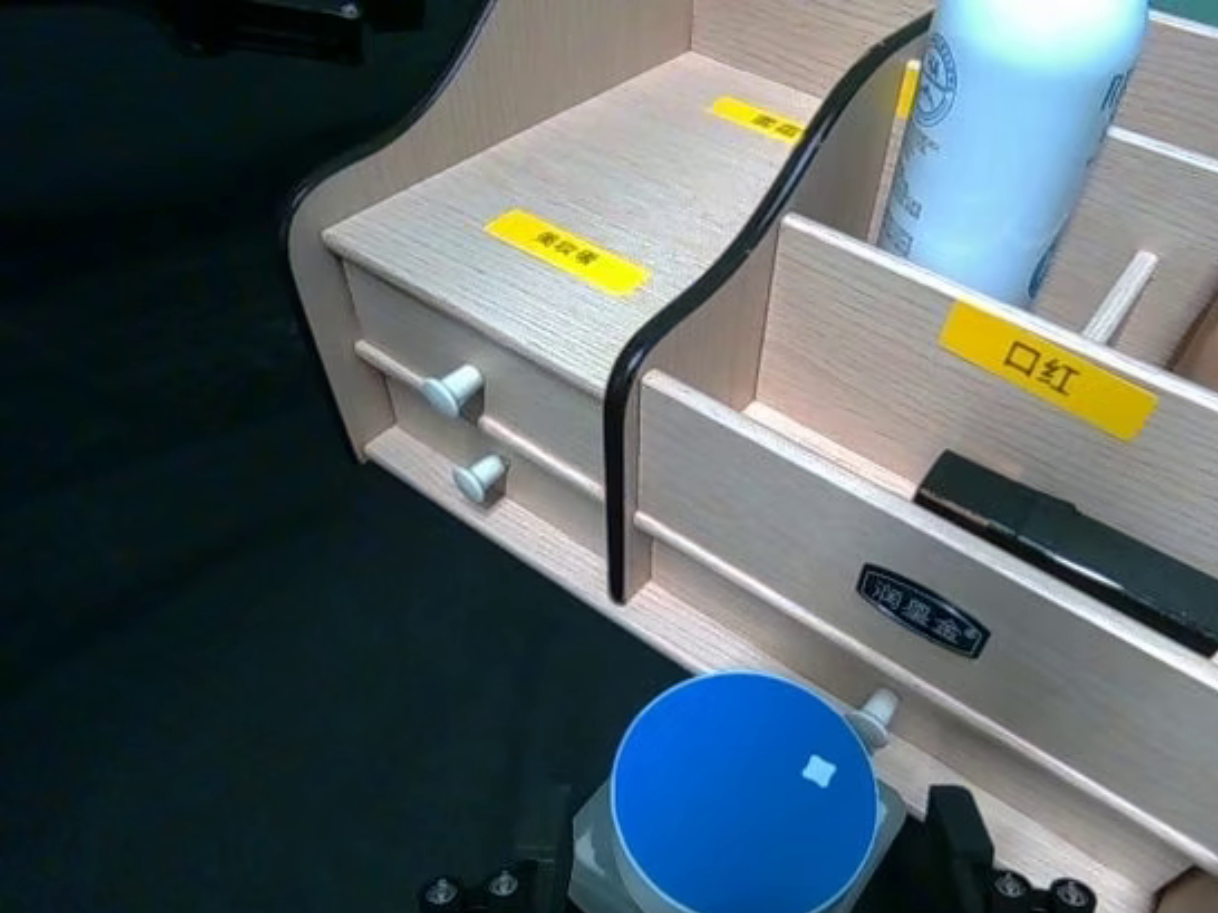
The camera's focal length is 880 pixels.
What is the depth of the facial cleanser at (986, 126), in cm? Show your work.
Physical size ~ 4.1 cm
Edge pixels: (913, 107), (1094, 156)
Size in pixels = sqrt((1094 - 913)**2 + (156 - 107)**2) = 188 px
Distance from the camera = focal length * physical size / size in pixels = 880 * 4.1 / 188 = 19.2 cm
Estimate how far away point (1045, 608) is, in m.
0.167
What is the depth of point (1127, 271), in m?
0.222
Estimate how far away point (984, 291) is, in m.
0.216
